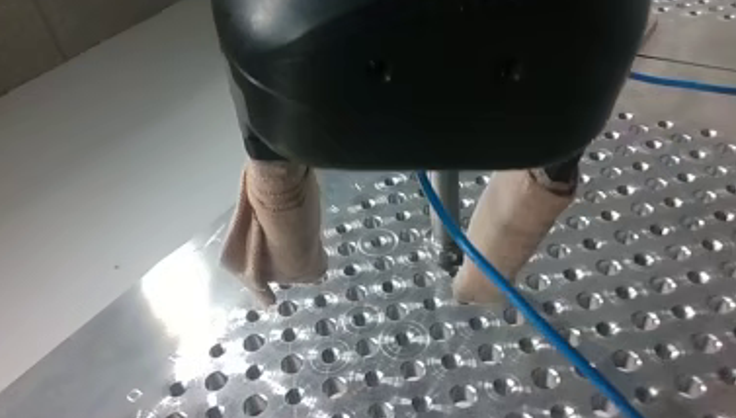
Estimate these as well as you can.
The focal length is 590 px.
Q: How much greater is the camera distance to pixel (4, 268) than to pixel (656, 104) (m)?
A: 1.045
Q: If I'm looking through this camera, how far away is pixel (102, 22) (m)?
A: 2.399
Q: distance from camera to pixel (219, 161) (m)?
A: 1.594
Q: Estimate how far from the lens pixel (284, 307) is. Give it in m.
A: 0.243
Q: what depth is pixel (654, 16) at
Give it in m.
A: 0.398
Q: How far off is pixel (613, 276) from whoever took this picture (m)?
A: 0.231
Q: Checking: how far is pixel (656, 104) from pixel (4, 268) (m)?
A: 1.453
